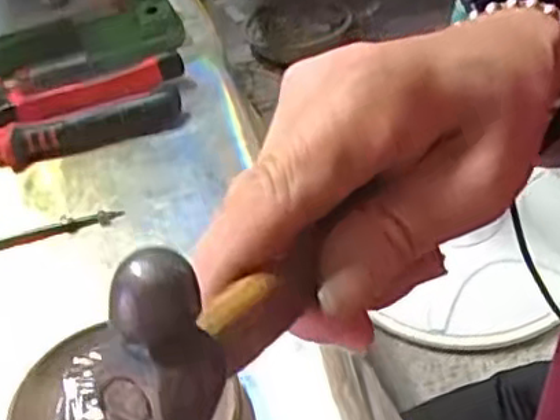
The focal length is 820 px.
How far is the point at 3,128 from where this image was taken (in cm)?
55.0

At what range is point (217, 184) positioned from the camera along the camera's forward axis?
0.53 meters

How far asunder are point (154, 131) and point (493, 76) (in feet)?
1.25

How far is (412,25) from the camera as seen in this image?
1.93 meters

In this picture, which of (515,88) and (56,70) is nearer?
(515,88)

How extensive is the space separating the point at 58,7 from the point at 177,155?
17.4 centimetres

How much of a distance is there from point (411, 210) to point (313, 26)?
1.44 metres

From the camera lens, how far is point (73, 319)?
0.46m

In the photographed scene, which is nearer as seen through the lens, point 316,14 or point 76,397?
point 76,397

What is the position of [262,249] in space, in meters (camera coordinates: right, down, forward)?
(-0.004, 0.009, 0.193)

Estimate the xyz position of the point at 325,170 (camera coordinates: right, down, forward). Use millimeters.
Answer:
(11, -9, 196)

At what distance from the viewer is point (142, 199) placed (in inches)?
20.79

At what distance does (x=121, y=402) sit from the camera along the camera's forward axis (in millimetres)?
157

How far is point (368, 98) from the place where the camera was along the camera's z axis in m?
0.20

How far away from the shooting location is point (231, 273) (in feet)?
0.63

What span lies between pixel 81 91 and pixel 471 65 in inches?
15.88

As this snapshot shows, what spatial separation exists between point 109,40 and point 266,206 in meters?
0.49

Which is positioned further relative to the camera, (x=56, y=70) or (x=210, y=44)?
(x=210, y=44)

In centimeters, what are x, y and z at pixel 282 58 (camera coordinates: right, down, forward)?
(0.3, -28.9, 155.8)

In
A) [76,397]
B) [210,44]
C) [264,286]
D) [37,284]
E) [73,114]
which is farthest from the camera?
[210,44]

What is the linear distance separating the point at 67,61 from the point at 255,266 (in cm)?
48.3

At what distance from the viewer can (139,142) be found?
564 millimetres

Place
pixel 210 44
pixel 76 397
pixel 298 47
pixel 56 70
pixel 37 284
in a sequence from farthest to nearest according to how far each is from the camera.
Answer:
pixel 298 47, pixel 210 44, pixel 56 70, pixel 37 284, pixel 76 397
